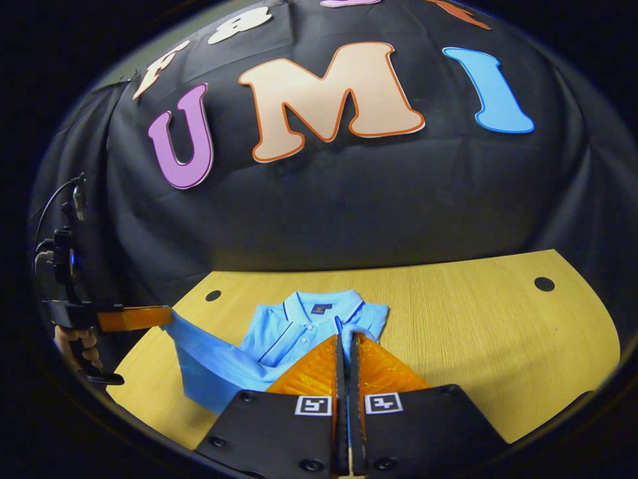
Input: Relative to the camera, is the point at (369, 340) nearer than the point at (306, 144)? True or false?
Output: true
Input: Please estimate how far the point at (334, 252) lies from the point at (318, 379). [metres] Round it.
Output: 0.43 meters or so.
Input: Which is nearest the camera out of the point at (334, 252) and the point at (318, 379)?
Output: The point at (318, 379), I think.
Input: which one closer to camera, the point at (350, 249) or the point at (368, 386)?
Output: Going with the point at (368, 386).
